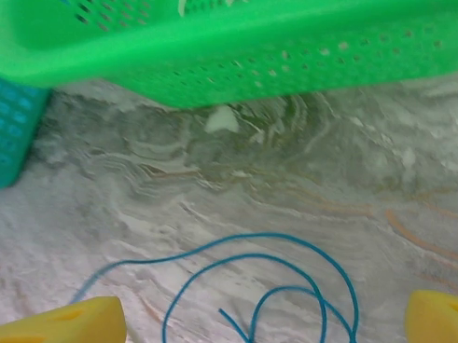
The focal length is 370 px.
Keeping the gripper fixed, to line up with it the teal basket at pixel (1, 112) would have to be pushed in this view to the right.
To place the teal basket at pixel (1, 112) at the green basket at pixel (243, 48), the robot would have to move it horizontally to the right in the image.
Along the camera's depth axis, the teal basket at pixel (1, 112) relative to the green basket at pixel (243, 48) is farther.
